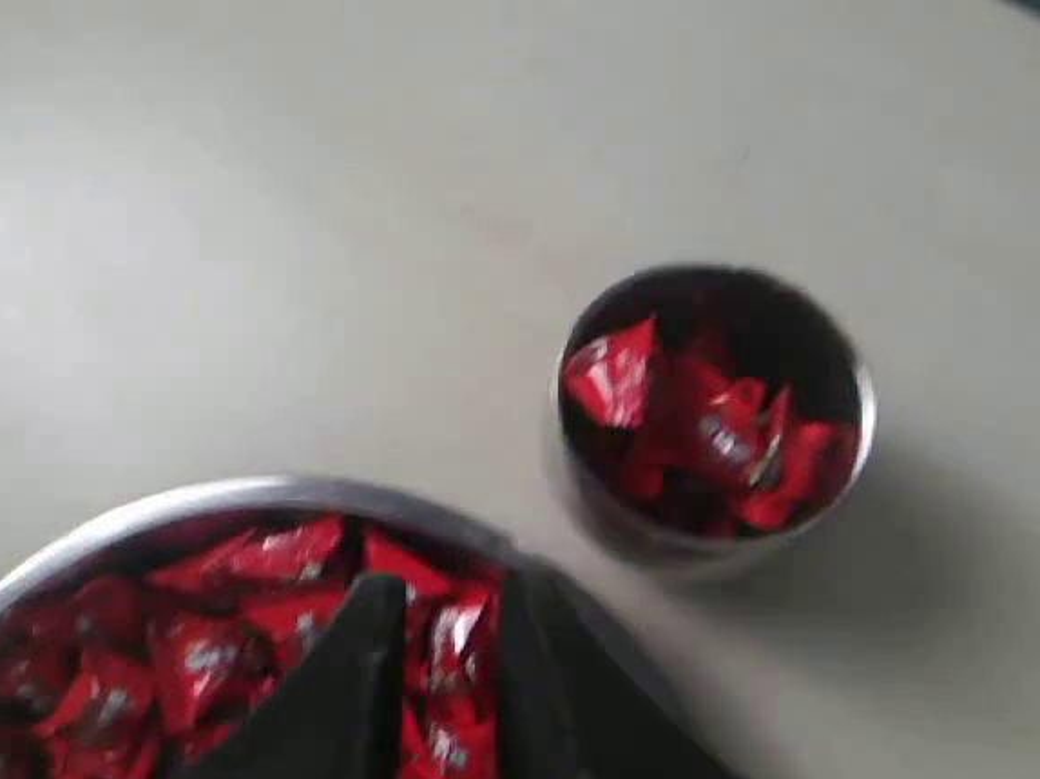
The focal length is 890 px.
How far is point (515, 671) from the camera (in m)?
0.098
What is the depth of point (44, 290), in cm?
30.2
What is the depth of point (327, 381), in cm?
28.1
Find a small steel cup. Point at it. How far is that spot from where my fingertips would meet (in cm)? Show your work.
Where the fingertips would meet: pixel (453, 634), depth ~ 12.0 cm
Small steel cup: pixel (783, 339), depth ~ 20.2 cm
Ahead = object depth - fingertip depth = 20.2 - 12.0 = 8.2 cm
Right of the fingertips ~ 7.4 cm
Down from the fingertips ~ -4.5 cm
Straight-line distance = sqrt(ahead**2 + right**2 + down**2) = sqrt(8.2**2 + 7.4**2 + (-4.5)**2) = 11.9 cm
